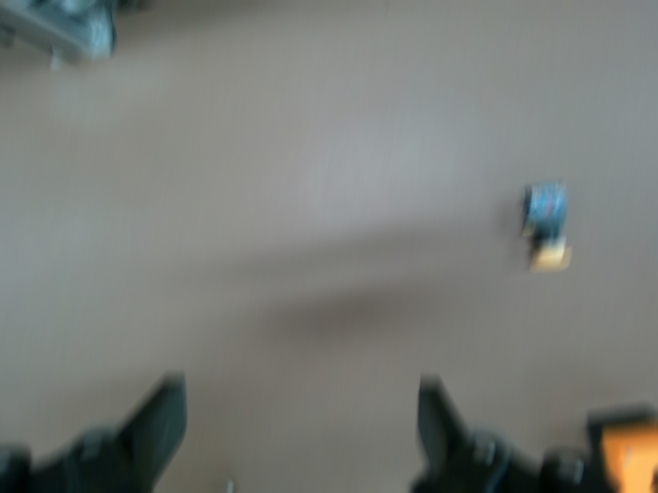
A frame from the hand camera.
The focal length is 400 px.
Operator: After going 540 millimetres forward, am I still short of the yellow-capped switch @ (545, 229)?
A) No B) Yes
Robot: A) No
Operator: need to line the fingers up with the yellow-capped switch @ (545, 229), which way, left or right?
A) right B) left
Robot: A) right
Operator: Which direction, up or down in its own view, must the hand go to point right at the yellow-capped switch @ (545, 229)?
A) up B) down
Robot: A) up
